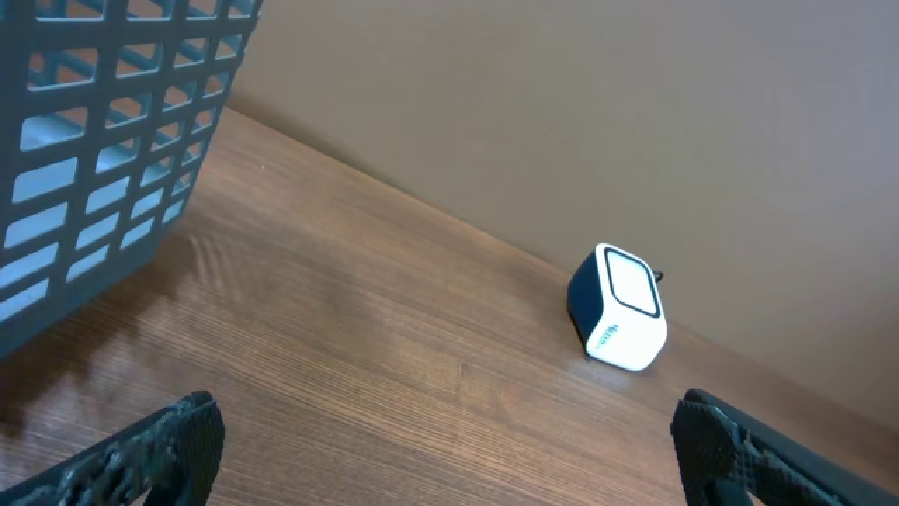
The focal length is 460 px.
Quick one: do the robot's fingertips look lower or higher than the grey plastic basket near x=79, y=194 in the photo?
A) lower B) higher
A

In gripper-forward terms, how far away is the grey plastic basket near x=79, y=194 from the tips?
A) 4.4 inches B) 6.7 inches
A

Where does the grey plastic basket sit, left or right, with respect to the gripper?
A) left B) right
A

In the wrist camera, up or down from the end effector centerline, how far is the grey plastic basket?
up: 0.4 inches

